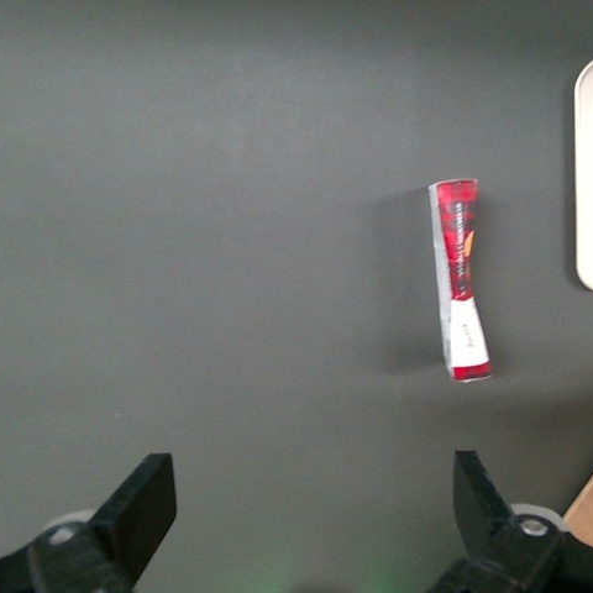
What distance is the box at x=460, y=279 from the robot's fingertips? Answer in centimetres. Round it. 35 cm.
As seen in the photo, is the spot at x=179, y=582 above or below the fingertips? Below.
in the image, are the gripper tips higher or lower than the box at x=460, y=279 Lower.
